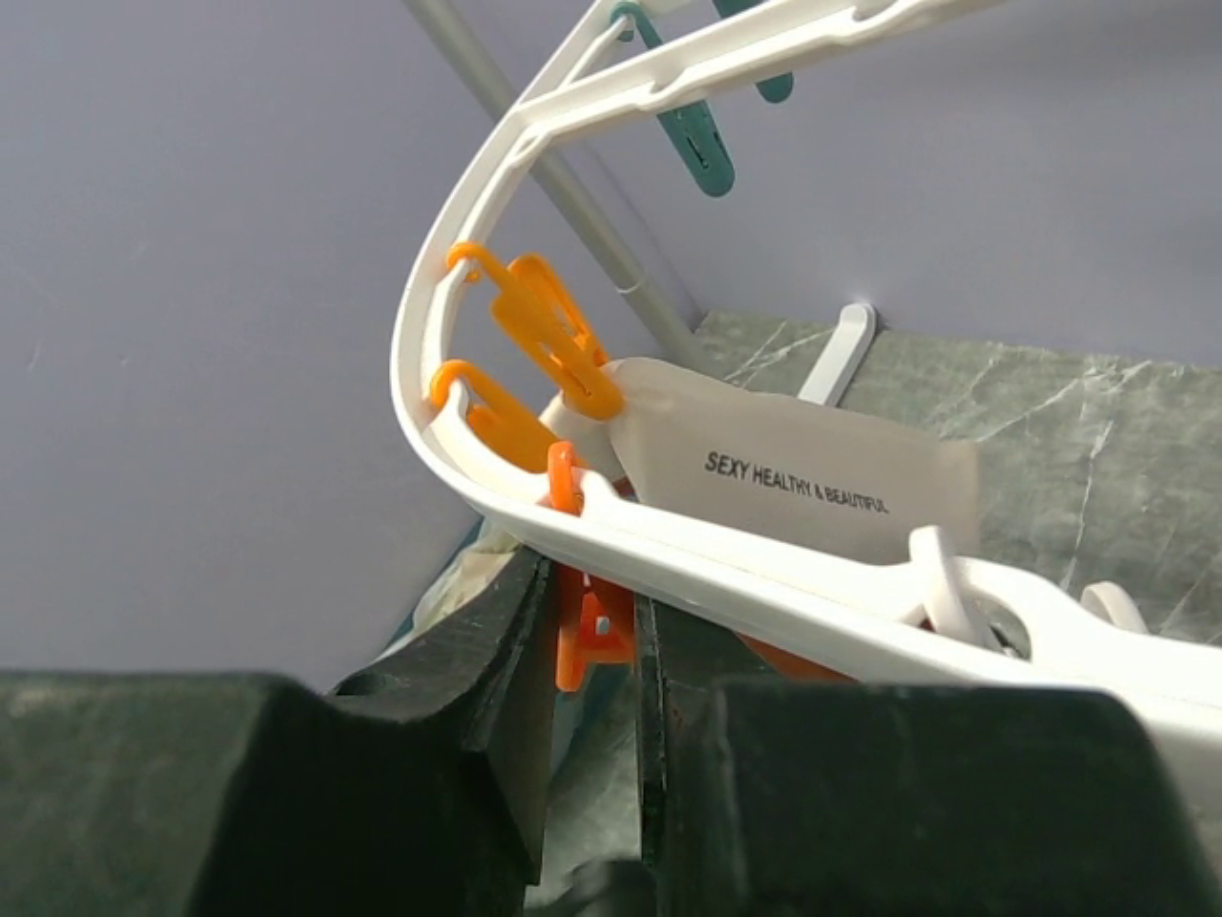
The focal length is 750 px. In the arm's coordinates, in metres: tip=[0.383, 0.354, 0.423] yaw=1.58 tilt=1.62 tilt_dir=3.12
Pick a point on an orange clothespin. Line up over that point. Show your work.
Orange clothespin: pixel (537, 314)
Where the gripper would land: (598, 548)
Error right in the picture ≈ -0.023 m
Error up in the picture ≈ 0.091 m
Picture right, in the arm's axes = (cos(yaw), sin(yaw)) = (cos(1.58), sin(1.58)) = (-0.009, 1.000)
Picture up, in the arm's axes = (-sin(yaw), cos(yaw)) = (-1.000, -0.009)
Move = error right × picture right + error up × picture up = -0.023 × (-0.009, 1.000) + 0.091 × (-1.000, -0.009) = (-0.091, -0.024) m
Goal = tip + move = (0.383, 0.354) + (-0.091, -0.024) = (0.292, 0.330) m
Distance to move = √((-0.091)² + (-0.024)²) = 0.094 m
Lined up before moving (within 0.02 m)? 0.094 ≥ 0.02, so no
